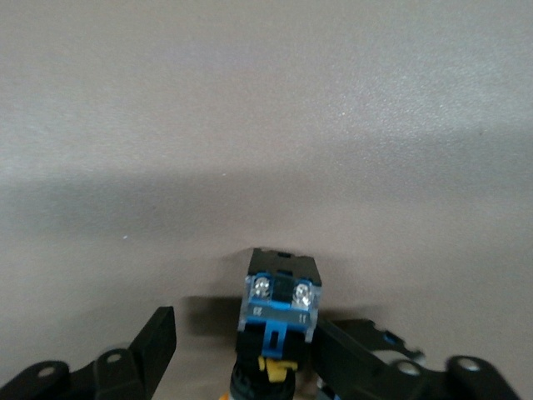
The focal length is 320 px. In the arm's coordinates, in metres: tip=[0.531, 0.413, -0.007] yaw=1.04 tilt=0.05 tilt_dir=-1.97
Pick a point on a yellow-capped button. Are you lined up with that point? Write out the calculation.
Yellow-capped button: at (279, 312)
Where the gripper would land: (247, 318)
Gap right in the picture ~ 0.016 m
Gap up in the picture ~ 0.024 m
Picture right, in the arm's axes = (cos(yaw), sin(yaw)) = (cos(1.04), sin(1.04)) = (0.506, 0.862)
Picture up, in the arm's axes = (-sin(yaw), cos(yaw)) = (-0.862, 0.506)
Move = gap right * picture right + gap up * picture up = 0.016 * (0.506, 0.862) + 0.024 * (-0.862, 0.506) = (-0.013, 0.026) m
New position = tip + move = (0.531, 0.413) + (-0.013, 0.026) = (0.518, 0.439) m
Length of the move = sqrt((-0.013)**2 + 0.026**2) = 0.029 m
Lined up (within 0.02 m)? 0.029 >= 0.02, so no
